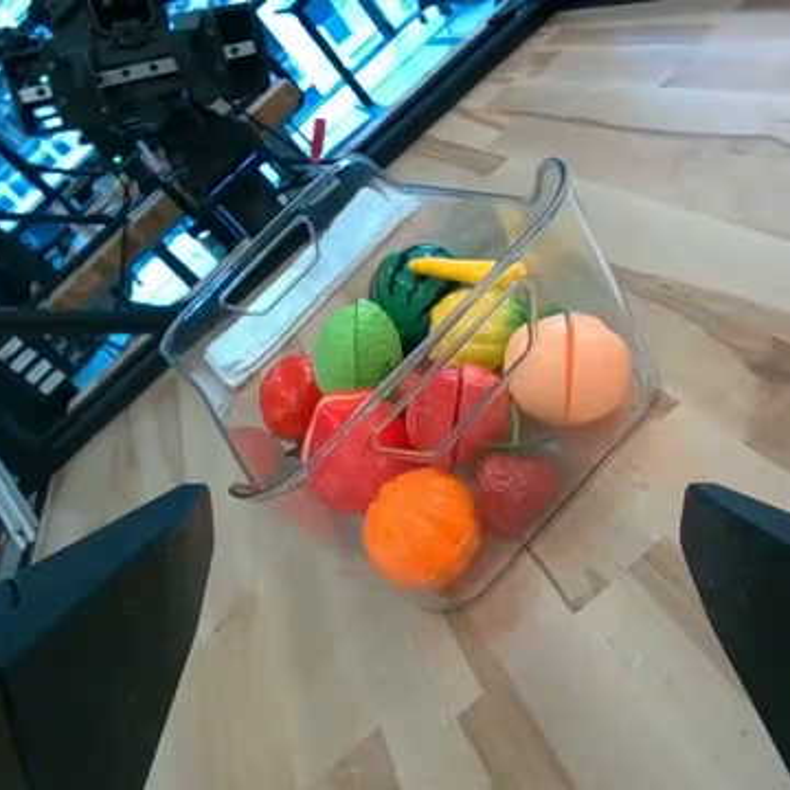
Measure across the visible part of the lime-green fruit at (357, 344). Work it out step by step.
True span ~ 4.7 cm
Endpoints: (314, 350), (399, 340)
Span in the image = sqrt((399 - 314)**2 + (350 - 340)**2) = 86 px
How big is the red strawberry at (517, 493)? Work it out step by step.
True span ~ 3.3 cm
Endpoints: (517, 457), (517, 536)
Span in the image = 536 - 457 = 79 px
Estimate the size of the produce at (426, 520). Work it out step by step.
True span ~ 4.8 cm
Endpoints: (396, 582), (450, 474)
Span in the image = sqrt((450 - 396)**2 + (582 - 474)**2) = 121 px
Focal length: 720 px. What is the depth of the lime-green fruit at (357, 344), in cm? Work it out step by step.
Depth = focal length * true span / span in the image = 720 * 4.7 / 86 = 39.3 cm
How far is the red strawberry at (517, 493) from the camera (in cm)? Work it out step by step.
Depth = focal length * true span / span in the image = 720 * 3.3 / 79 = 30.1 cm
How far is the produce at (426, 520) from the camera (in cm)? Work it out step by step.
Depth = focal length * true span / span in the image = 720 * 4.8 / 121 = 28.6 cm
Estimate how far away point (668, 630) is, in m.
0.232
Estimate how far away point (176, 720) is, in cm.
35.9
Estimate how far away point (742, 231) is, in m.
0.337
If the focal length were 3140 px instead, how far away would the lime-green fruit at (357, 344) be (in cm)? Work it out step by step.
Depth = focal length * true span / span in the image = 3140 * 4.7 / 86 = 171.6 cm
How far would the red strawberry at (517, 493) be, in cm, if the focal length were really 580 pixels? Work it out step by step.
Depth = focal length * true span / span in the image = 580 * 3.3 / 79 = 24.2 cm
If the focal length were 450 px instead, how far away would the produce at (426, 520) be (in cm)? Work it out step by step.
Depth = focal length * true span / span in the image = 450 * 4.8 / 121 = 17.9 cm
